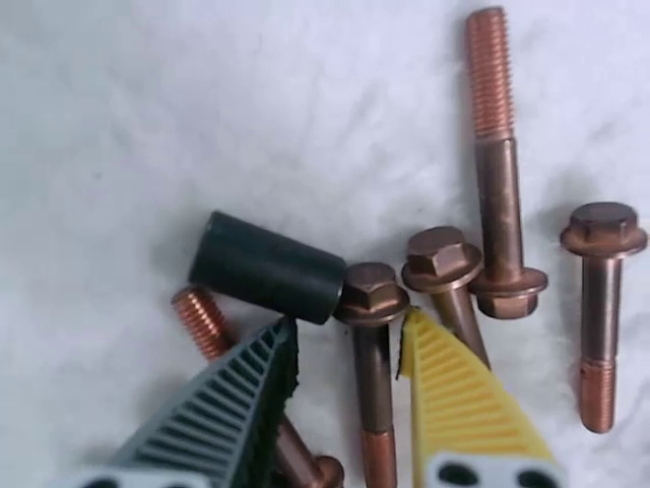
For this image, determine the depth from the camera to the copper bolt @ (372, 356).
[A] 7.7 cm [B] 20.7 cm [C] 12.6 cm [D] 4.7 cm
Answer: C
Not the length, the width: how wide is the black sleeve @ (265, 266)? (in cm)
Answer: 1.9 cm
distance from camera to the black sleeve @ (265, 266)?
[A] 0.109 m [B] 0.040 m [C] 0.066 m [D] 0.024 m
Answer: A
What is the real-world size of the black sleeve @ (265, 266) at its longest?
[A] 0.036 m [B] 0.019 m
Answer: A
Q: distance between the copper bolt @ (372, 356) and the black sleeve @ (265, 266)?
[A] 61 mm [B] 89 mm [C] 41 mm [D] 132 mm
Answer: C
